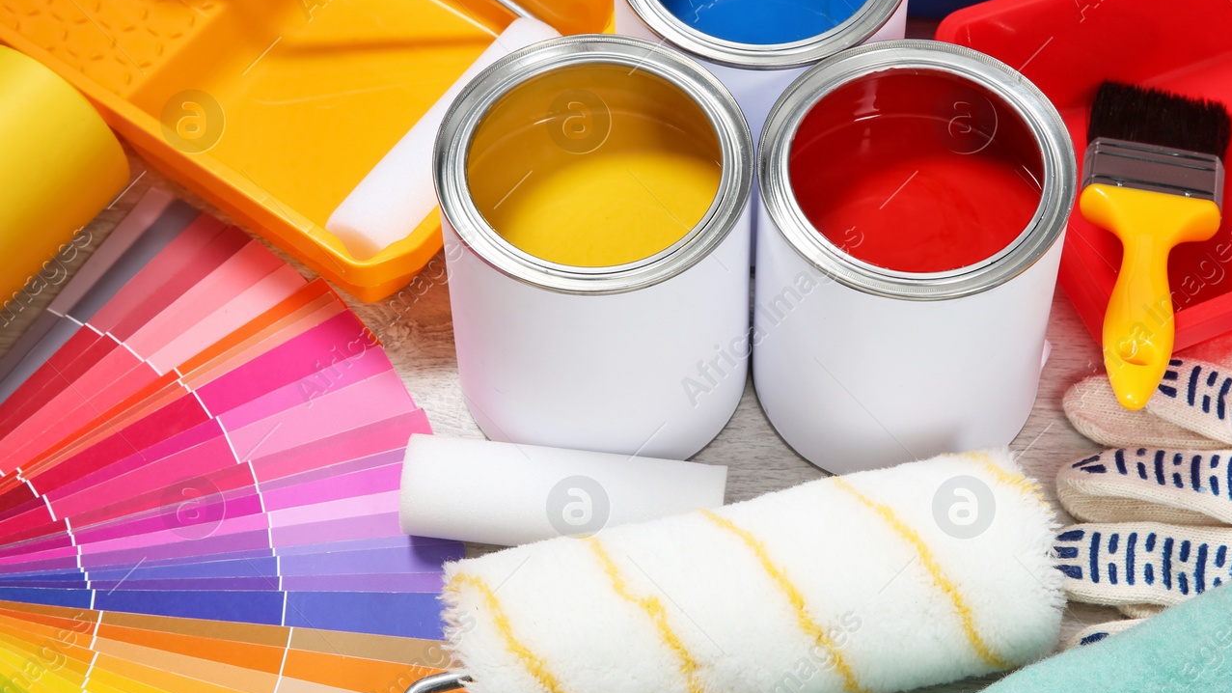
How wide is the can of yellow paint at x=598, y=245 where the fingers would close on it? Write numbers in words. One hundred millimetres
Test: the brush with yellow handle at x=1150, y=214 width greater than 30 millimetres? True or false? True
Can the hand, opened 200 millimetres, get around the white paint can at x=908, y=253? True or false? True
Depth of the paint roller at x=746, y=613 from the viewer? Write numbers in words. Six hundred nineteen millimetres
